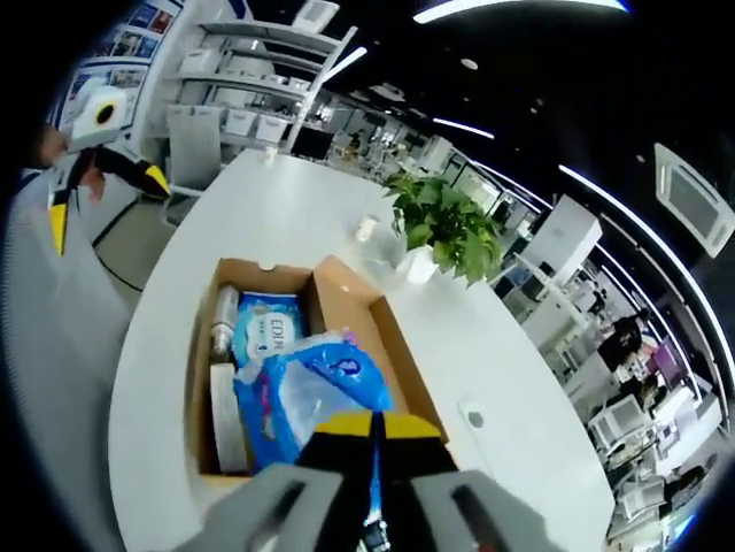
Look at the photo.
Query: For the spot at (571, 212) and the spot at (291, 128), which is farther from the camera?
Result: The spot at (571, 212)
Query: Please tell me the depth of the spot at (185, 396) as seen from the camera. A rough figure will do.
Result: 0.21 m
Query: Depth of the spot at (366, 290) from the viewer? A rough figure will do.
Result: 0.45 m
Query: Looking at this photo, would you say the spot at (327, 201) is nearer to the camera than the spot at (316, 438)? Yes or no?
Result: No
Query: What distance is the spot at (435, 183) from the camera at? A rough figure will do.
Result: 0.56 m
